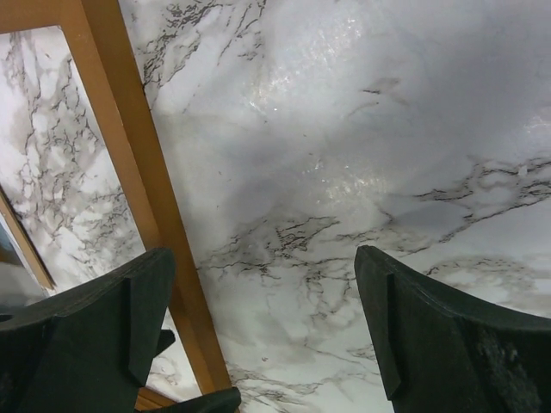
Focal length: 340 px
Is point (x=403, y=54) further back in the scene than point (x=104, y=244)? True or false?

false

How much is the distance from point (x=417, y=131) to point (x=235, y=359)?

24.2 cm

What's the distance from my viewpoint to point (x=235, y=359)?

28.9 cm

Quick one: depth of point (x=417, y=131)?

13.2 cm

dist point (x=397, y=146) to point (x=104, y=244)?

25.8 cm

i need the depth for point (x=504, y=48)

10.8 cm

